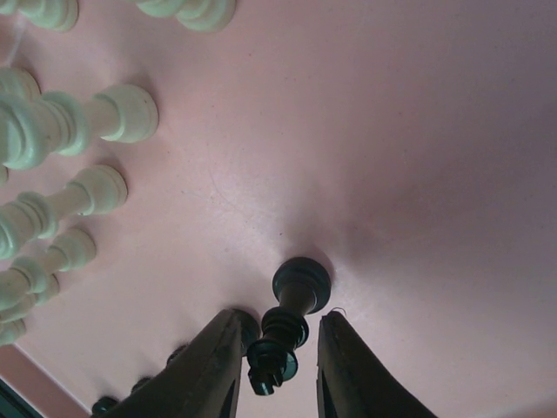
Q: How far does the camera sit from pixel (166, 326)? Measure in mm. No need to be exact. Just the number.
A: 145
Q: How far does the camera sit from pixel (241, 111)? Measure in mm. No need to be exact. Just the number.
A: 103
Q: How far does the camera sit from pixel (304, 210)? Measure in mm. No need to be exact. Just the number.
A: 108
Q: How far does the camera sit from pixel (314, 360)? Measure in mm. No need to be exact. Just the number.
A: 128
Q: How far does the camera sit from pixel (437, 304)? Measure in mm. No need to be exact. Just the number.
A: 106
